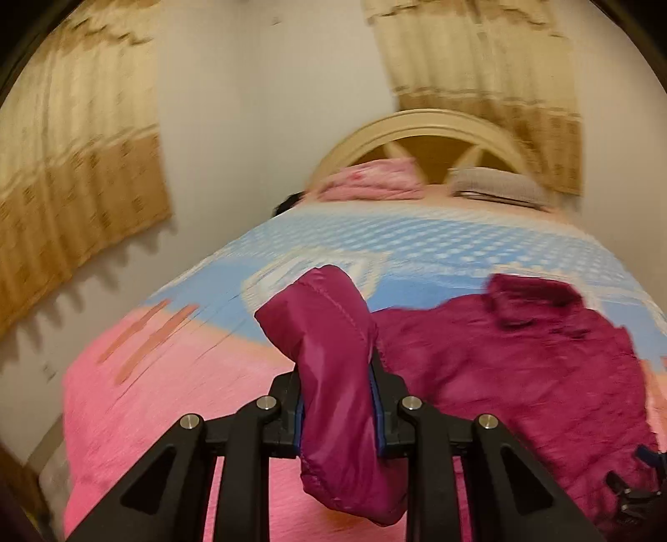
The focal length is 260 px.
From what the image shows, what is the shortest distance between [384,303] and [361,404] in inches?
15.79

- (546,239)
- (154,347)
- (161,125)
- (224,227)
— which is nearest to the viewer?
(154,347)

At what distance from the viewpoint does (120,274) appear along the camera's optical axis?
1.05 meters

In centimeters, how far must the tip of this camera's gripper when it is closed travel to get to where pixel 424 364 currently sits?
19.5

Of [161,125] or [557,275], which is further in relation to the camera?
[161,125]

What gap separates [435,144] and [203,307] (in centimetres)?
156.9

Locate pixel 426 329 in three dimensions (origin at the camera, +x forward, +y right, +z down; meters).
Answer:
(0.334, 0.123, 0.053)

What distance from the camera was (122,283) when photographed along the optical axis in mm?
1072

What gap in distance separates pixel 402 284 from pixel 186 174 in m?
1.56

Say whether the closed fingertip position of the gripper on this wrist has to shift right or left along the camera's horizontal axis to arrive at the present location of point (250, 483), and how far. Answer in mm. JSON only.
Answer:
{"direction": "left", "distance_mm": 19}

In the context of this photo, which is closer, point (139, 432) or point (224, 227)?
point (139, 432)

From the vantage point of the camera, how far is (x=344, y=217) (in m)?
1.03

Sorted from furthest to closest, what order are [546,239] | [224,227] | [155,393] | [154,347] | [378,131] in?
[224,227] → [378,131] → [546,239] → [154,347] → [155,393]

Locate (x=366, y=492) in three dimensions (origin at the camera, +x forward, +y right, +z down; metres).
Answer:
(0.067, 0.010, 0.068)

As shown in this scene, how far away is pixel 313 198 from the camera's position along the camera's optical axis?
4.989 ft

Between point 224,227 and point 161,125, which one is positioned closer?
point 161,125

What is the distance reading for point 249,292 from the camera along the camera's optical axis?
569 millimetres

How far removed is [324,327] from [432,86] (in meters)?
1.81

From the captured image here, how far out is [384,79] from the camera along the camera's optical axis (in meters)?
1.28

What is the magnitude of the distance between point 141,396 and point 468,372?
0.49 metres

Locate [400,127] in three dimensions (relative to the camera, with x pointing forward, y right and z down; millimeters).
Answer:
(1386, 413, -1038)

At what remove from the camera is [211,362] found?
0.38 metres

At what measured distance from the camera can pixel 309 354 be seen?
0.305 feet

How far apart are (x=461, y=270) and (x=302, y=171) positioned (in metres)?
1.64

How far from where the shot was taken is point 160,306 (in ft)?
1.84

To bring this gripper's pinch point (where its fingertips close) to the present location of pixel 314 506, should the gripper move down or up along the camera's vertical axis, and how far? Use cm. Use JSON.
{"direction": "down", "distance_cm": 17.6}

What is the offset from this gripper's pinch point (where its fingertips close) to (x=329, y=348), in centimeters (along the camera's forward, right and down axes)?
(-3.4, -0.2, -1.3)
